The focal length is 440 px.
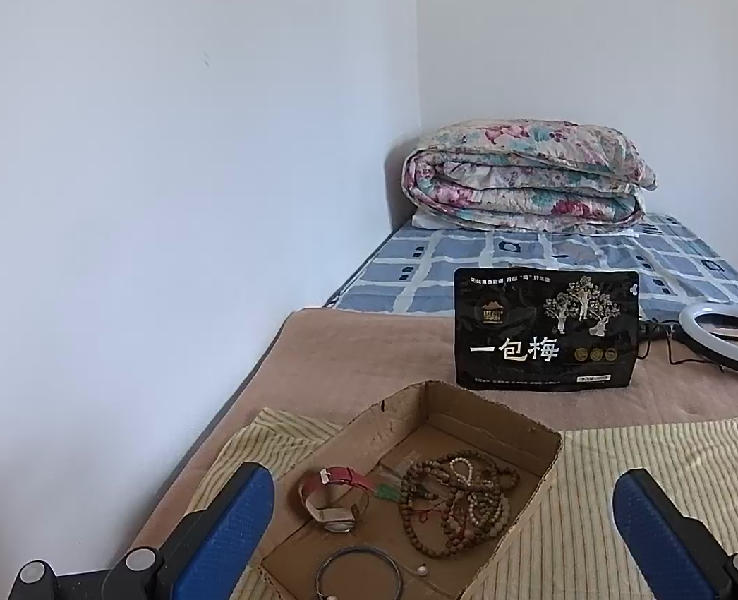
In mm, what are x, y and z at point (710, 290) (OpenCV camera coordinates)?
(765, -44, 765)

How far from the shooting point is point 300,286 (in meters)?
0.77

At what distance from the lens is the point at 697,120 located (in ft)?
4.07

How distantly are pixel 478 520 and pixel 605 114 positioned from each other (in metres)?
1.60

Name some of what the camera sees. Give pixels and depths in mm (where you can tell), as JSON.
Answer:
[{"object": "heaped bead strands", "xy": [463, 504]}, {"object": "cardboard box", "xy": [512, 423], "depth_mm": 381}, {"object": "black pouch", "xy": [547, 342], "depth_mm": 496}, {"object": "dark bangle", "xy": [358, 583]}, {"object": "red-strapped watch", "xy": [336, 500], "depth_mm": 372}, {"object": "folded quilt", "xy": [526, 186], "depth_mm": 1158}]

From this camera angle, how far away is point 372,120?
1.08m

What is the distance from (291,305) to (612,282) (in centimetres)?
50.4

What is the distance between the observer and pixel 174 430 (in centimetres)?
45.8

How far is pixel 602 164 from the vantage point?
1.02m

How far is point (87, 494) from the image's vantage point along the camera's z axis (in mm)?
322

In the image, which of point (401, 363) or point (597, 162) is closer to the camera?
point (401, 363)

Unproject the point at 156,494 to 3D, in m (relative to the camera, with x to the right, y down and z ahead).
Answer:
(-0.249, 0.207, 0.415)

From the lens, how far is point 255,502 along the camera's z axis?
0.332ft

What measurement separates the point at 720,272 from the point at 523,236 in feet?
1.86

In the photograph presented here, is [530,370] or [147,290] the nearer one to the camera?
[147,290]

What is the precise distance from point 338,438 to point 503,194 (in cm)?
99.3

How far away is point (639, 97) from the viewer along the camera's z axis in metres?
1.30

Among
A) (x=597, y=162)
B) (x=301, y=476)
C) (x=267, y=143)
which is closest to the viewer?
(x=301, y=476)
